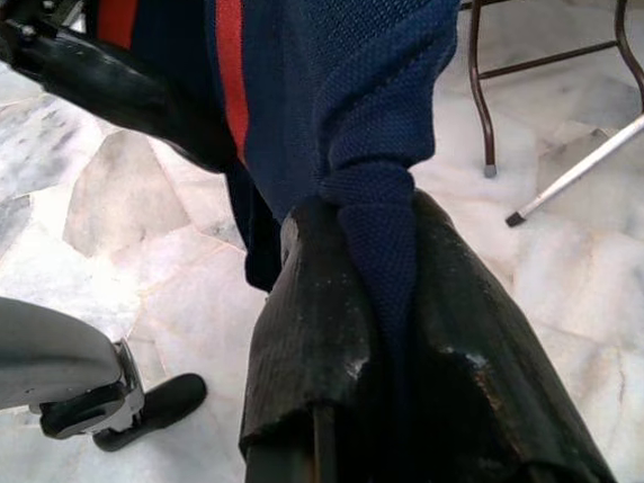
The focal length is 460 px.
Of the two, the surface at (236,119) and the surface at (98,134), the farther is the surface at (98,134).
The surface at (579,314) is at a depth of 89 centimeters.
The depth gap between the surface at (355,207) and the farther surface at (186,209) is 92 centimeters.
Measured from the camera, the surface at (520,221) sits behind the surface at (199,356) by 15 centimeters.
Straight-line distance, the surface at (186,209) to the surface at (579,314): 83 centimeters.
